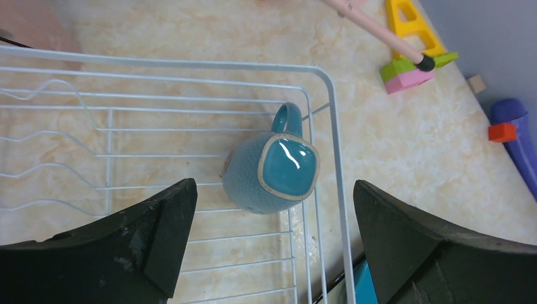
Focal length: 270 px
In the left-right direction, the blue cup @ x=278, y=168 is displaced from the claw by 0.004 metres right.
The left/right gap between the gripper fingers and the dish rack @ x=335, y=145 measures 0.057 metres right.
